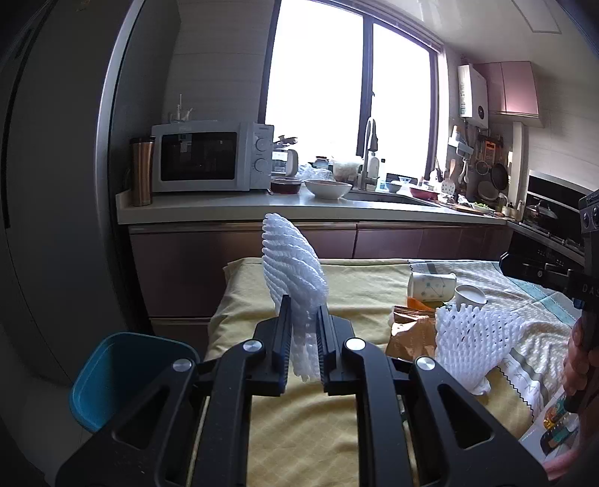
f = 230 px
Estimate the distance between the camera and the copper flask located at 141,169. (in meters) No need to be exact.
0.51 m
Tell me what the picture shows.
A black two-jawed gripper holds a piece of white foam netting over a cloth-covered table in a kitchen.
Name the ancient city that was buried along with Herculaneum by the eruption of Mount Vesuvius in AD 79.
Pompeii
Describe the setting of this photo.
It is a kitchen with a cloth-covered table in front of a counter and a window.
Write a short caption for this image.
Gripper holding white foam netting
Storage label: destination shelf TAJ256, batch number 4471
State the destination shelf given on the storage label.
TAJ256
